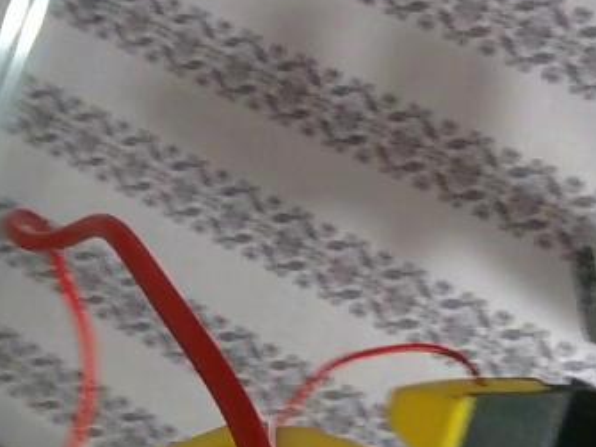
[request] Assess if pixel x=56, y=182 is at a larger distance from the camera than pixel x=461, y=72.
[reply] Yes.
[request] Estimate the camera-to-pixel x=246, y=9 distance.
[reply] 26.6in.
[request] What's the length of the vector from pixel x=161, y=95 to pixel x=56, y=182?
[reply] 6.0in.
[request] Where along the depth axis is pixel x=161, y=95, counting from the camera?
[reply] 27.7in.
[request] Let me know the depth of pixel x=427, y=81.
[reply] 25.3in.
